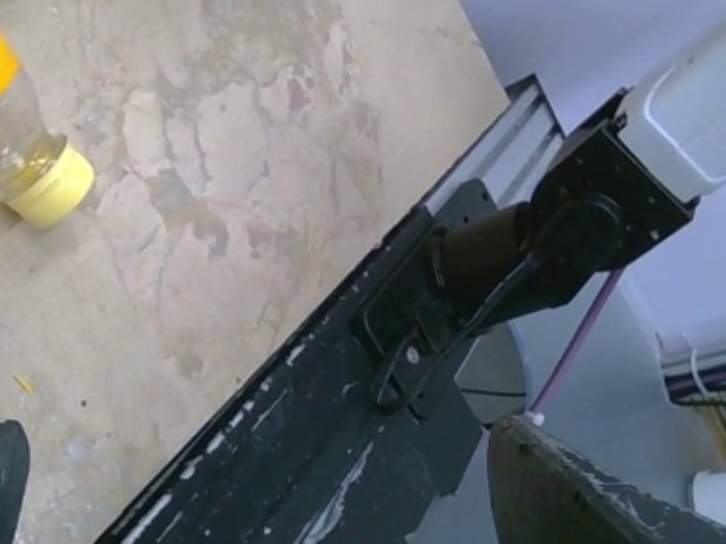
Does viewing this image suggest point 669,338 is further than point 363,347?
Yes

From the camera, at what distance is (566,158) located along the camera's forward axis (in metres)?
0.412

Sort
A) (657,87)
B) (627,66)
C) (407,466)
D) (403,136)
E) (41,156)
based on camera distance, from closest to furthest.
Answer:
(41,156)
(657,87)
(407,466)
(403,136)
(627,66)

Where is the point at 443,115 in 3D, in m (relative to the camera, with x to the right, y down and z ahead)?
(0.055, -0.110, 0.596)

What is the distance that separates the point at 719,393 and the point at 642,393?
0.092 metres

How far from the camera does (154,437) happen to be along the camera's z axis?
313 mm

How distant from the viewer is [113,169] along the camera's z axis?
33.8 cm

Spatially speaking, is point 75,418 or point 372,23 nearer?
point 75,418

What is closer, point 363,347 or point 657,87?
point 657,87

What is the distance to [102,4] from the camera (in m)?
0.360

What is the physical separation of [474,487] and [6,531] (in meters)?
0.364

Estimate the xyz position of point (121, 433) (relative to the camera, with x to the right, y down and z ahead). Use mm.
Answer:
(-91, 61, 301)

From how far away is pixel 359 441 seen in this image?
1.316 ft

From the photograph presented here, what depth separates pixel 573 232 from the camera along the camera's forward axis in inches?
16.23

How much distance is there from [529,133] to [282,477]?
0.438 metres

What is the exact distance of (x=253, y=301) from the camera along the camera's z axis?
1.253 feet

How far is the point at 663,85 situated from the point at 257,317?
0.213 metres

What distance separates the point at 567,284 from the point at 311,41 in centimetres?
20.4

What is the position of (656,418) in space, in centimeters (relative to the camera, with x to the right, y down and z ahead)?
(24.9, 12.6, 72.6)

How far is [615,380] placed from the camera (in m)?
0.681

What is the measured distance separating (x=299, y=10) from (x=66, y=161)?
25.1cm

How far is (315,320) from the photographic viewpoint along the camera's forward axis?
0.413 metres

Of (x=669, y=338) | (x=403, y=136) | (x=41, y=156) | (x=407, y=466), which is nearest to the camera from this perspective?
(x=41, y=156)
